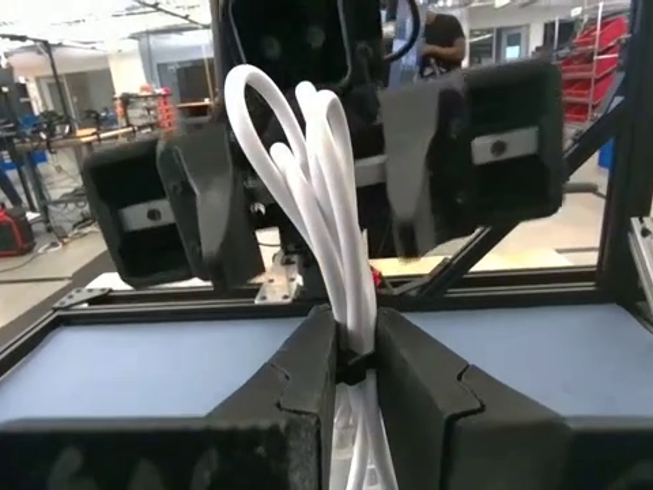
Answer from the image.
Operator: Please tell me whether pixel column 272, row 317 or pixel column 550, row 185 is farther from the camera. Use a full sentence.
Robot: Comparing pixel column 550, row 185 and pixel column 272, row 317, the more distant object is pixel column 272, row 317.
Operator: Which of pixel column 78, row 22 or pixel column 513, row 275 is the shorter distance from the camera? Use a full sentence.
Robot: Of pixel column 78, row 22 and pixel column 513, row 275, the lower depth value goes to pixel column 513, row 275.
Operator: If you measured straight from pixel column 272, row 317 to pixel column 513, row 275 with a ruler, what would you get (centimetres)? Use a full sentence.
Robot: The real-world distance between pixel column 272, row 317 and pixel column 513, row 275 is approximately 32 cm.
